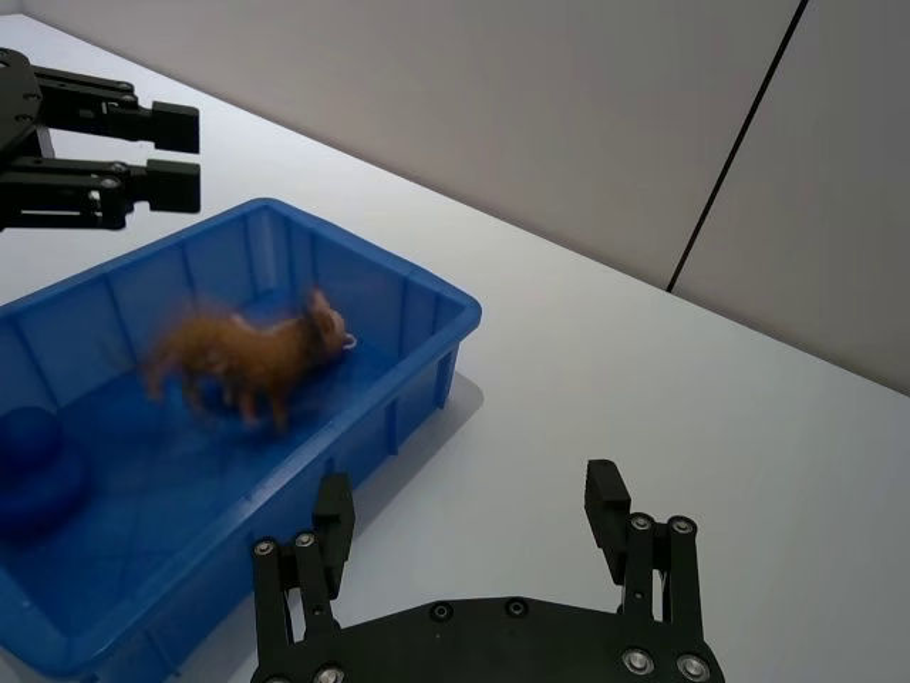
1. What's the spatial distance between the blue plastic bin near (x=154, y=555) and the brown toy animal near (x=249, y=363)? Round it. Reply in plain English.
11 cm or so.
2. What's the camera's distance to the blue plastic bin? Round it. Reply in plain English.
That's 26 cm.
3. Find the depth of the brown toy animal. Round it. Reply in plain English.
Estimated at 32 cm.
